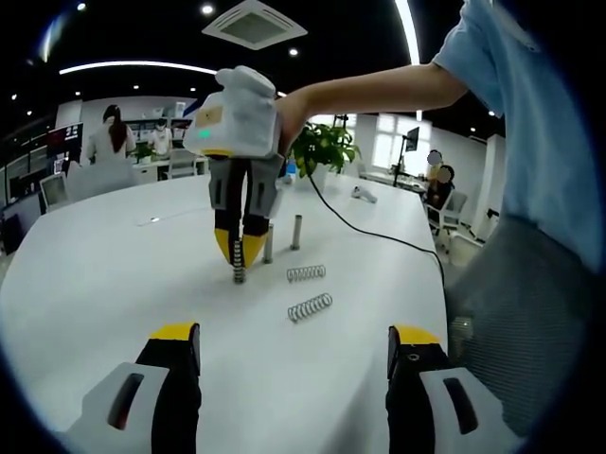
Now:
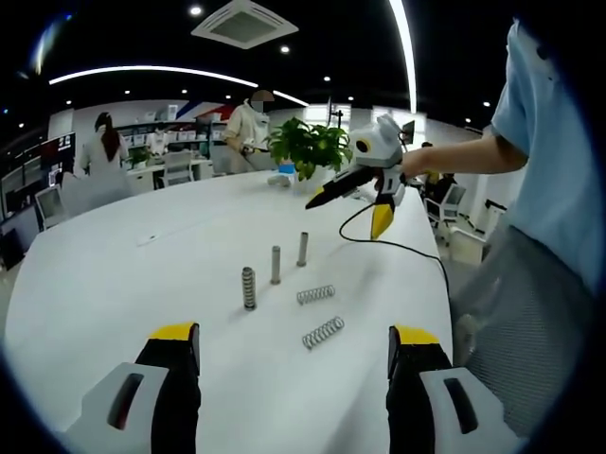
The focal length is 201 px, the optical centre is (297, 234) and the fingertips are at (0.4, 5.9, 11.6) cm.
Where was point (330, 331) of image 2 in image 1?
[318, 307]
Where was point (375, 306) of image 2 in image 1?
[368, 293]
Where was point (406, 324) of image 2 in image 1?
[405, 323]
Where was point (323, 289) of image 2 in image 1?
[314, 269]
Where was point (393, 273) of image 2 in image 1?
[388, 265]
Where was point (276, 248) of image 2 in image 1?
[270, 225]
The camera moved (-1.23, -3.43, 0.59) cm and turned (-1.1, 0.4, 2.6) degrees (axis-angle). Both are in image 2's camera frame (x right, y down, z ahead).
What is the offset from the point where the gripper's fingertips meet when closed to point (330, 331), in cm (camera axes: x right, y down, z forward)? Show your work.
Match in image 1: (318, 307)
Lens distortion: too large to triangulate
Estimated depth ≈ 20.6 cm
Right of the camera ≈ 3.7 cm
Down from the camera ≈ 11.0 cm
From the fingertips = (right, down, depth) - fingertips = (3.7, 11.0, 20.6) - (0.4, 5.9, 11.6) = (3.3, 5.1, 9.0) cm
If I closed now, would that point be between the fingertips? no
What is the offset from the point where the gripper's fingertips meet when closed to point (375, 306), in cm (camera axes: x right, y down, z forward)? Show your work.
Match in image 1: (368, 293)
Lens distortion: too large to triangulate
Estimated depth ≈ 24.9 cm
Right of the camera ≈ 10.7 cm
Down from the camera ≈ 9.9 cm
From the fingertips = (right, down, depth) - fingertips = (10.7, 9.9, 24.9) - (0.4, 5.9, 11.6) = (10.3, 4.0, 13.3) cm
If I closed now, would that point be between the fingertips? no
